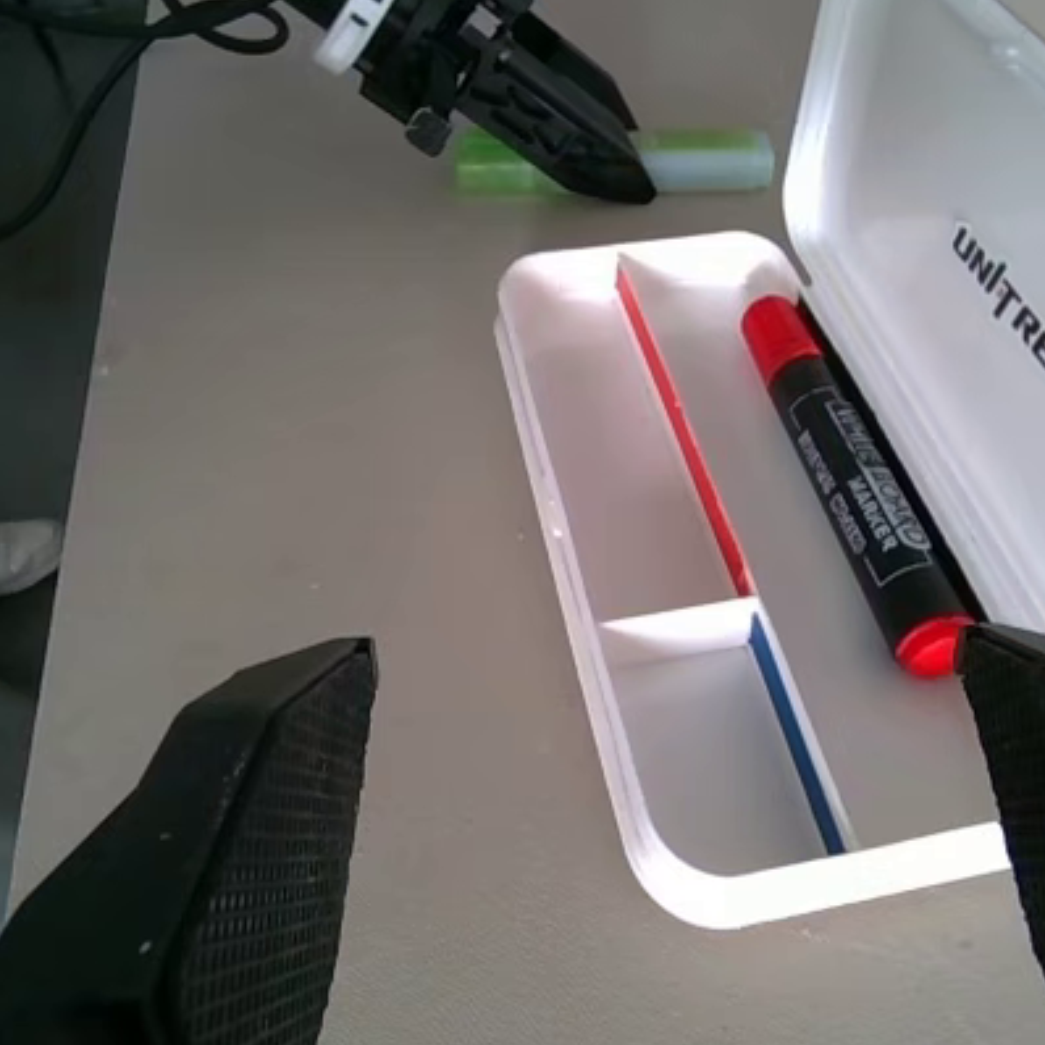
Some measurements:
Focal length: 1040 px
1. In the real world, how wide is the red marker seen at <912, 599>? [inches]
0.7 inches
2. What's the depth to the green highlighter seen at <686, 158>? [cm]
34.1 centimeters
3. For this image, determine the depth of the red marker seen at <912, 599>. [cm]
22.6 centimeters
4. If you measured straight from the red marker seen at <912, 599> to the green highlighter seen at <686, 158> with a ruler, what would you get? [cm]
18.9 centimeters
